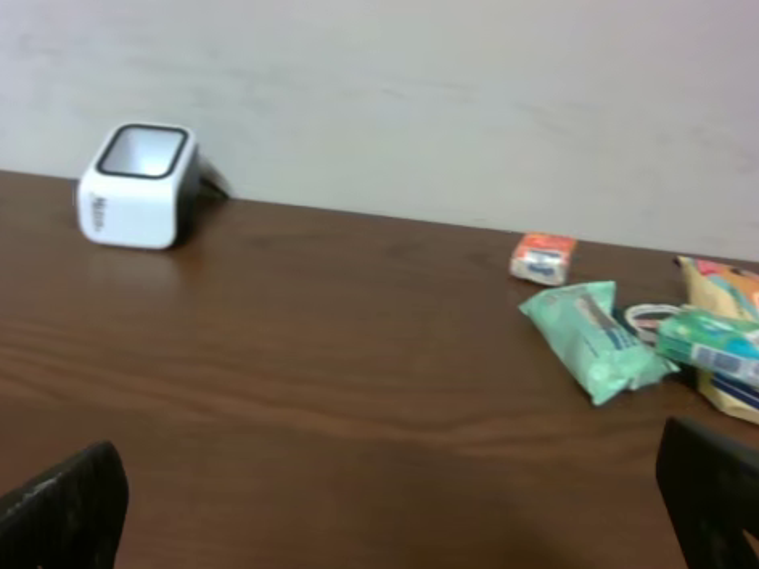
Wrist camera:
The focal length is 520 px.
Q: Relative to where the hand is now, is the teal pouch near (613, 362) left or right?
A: right
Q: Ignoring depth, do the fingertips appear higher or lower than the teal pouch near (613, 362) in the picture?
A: lower
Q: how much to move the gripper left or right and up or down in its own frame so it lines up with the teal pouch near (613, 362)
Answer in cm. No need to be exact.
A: 16 cm to the right, 13 cm down
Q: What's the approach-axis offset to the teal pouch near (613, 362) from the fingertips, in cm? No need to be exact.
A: approx. 24 cm
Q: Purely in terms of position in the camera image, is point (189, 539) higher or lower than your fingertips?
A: lower
